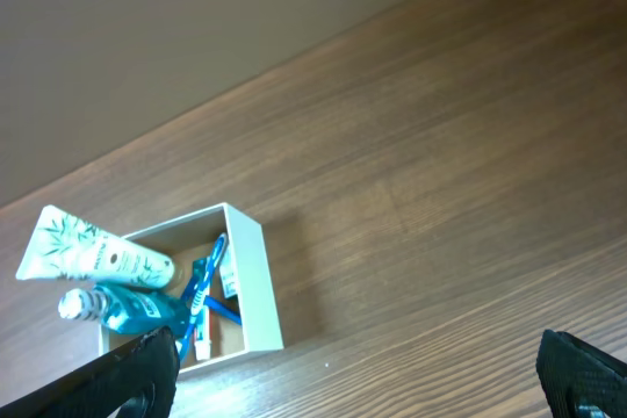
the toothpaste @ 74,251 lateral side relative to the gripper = left
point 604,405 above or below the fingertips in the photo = below
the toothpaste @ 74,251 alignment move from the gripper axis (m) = left by 0.322, down by 0.142
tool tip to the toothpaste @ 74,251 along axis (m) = 0.278
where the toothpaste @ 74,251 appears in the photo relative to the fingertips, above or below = above
